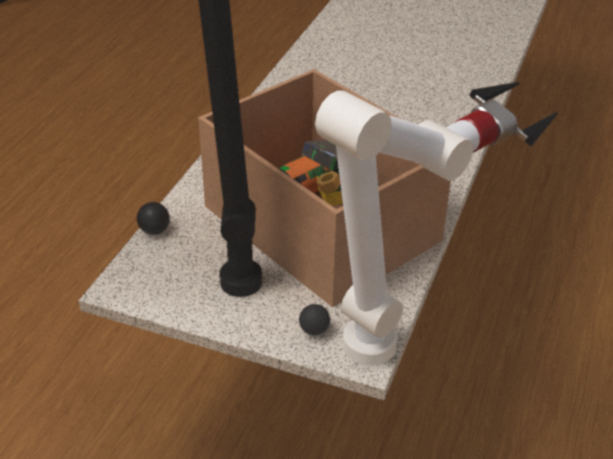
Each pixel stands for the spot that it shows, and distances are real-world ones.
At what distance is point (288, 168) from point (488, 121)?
1.712ft

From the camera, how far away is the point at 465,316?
256.7cm

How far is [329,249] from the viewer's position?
1619 mm

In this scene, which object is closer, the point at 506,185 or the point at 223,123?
the point at 223,123

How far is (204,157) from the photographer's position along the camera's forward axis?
183.7 cm

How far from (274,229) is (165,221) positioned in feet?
0.77

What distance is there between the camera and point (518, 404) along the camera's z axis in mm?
2322

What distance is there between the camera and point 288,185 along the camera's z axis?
5.362 ft

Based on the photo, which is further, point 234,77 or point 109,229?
point 109,229

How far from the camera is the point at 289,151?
2.01m

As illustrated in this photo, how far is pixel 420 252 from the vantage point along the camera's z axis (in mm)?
1811

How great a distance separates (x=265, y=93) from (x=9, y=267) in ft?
4.01

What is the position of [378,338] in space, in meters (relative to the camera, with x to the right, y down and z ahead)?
(0.121, 0.183, 1.540)

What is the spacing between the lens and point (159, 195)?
9.811 ft

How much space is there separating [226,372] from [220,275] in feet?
2.45

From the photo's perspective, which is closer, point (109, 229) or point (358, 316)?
point (358, 316)

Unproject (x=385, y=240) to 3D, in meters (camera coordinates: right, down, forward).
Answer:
(0.147, 0.020, 1.703)
